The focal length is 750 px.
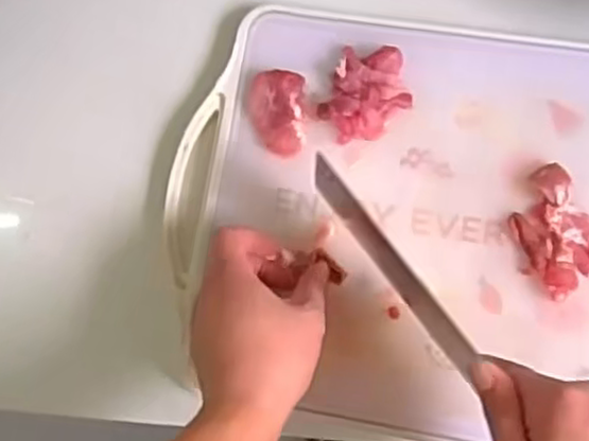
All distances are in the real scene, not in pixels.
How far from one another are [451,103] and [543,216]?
111 mm

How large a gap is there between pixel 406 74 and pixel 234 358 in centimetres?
25.8

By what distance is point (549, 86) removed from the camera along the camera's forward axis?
556 mm

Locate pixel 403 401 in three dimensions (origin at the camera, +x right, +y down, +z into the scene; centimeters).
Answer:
(8.0, 13.2, 54.2)

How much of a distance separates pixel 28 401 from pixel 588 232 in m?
0.502

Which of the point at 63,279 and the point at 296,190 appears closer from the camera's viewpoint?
the point at 296,190

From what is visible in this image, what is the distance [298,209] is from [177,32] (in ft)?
0.769

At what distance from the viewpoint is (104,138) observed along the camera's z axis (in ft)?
2.333

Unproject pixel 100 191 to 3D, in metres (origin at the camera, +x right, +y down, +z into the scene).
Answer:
(-0.180, -0.028, 0.713)

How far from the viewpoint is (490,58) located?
0.560m

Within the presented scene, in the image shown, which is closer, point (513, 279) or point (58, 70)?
point (513, 279)

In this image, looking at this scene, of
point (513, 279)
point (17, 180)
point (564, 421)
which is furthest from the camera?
point (17, 180)

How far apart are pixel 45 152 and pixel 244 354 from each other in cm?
33.8

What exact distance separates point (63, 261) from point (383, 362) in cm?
32.3

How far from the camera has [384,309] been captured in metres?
0.561

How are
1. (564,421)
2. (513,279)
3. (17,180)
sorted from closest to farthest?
(564,421), (513,279), (17,180)

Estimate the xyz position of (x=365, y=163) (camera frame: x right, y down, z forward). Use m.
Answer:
(0.056, -0.044, 0.579)

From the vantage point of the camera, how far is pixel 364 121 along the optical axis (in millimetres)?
568

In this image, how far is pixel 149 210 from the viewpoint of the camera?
0.638m

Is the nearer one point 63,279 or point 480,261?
point 480,261

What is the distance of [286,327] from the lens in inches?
18.90

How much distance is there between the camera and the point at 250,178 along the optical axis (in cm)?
59.3

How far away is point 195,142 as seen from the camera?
2.012 feet
